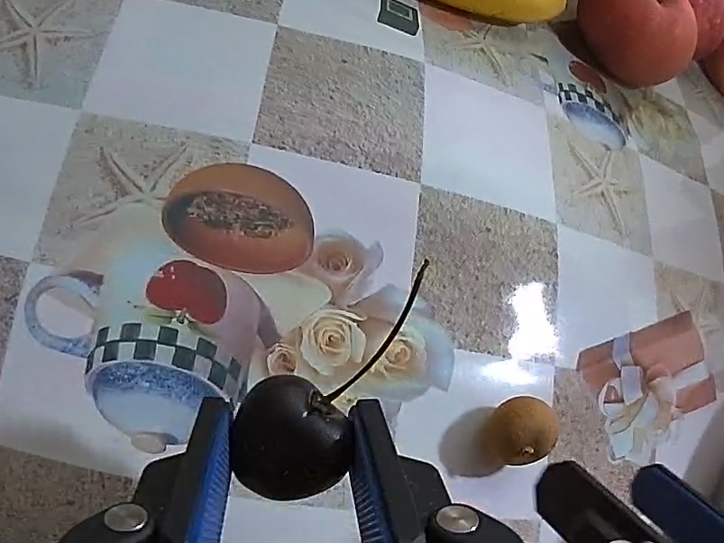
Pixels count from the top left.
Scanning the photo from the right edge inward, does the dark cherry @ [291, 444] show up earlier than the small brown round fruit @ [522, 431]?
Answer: no
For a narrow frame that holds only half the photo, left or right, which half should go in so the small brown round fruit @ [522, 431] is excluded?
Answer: left
